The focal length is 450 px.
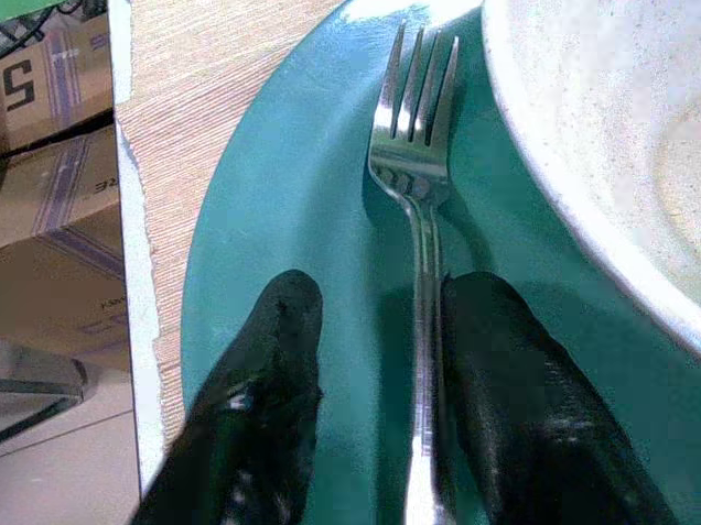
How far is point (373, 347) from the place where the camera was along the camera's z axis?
0.109 meters

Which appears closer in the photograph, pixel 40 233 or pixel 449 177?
pixel 449 177

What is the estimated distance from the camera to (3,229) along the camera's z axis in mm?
490

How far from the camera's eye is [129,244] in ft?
0.499

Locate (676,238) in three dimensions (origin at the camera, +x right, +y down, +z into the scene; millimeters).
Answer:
(73, -5, 98)

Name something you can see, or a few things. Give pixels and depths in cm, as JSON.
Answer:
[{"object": "teal plate", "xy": [272, 208], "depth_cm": 12.2}, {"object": "fork", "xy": [422, 264], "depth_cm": 11.1}]

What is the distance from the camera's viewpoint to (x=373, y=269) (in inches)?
4.64

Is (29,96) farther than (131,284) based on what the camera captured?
Yes

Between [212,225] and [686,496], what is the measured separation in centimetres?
11.9

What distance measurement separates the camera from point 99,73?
1.725 feet

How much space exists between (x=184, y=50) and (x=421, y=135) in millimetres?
123

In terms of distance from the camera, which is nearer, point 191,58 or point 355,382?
point 355,382

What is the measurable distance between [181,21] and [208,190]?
0.121 metres

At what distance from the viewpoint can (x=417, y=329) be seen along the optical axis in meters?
0.102

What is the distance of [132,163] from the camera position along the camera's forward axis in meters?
0.168

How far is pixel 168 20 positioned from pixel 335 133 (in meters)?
0.131

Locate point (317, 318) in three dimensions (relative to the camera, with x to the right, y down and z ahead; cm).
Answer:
(-0.7, 1.2, 9.3)

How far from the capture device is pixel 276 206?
12.3 centimetres
